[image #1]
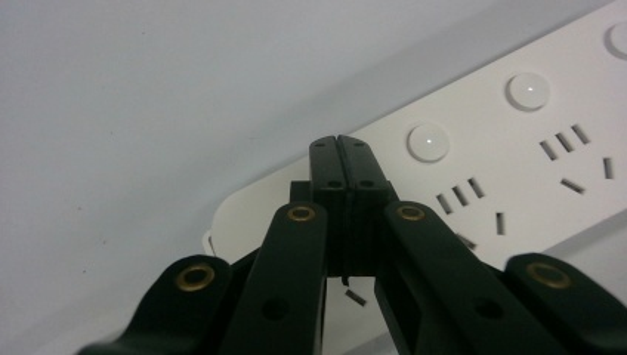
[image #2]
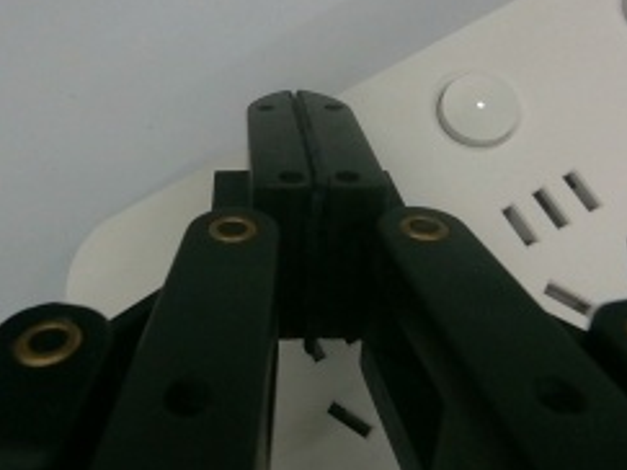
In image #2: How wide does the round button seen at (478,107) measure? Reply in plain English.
Roughly 1.5 centimetres.

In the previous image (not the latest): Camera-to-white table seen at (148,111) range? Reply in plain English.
17.2 centimetres from the camera.

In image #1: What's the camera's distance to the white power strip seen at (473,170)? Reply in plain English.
It's roughly 11.6 centimetres from the lens.

